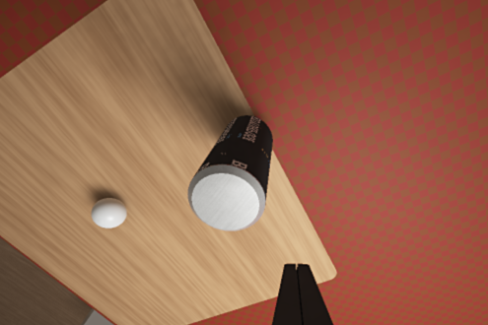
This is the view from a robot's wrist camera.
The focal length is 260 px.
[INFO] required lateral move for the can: Left
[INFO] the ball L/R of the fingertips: Left
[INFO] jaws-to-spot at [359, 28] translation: 6cm to the right / 11cm up / 19cm forward
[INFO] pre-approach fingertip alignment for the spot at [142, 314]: 24cm to the left / 31cm down
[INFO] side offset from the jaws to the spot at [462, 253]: 25cm to the right
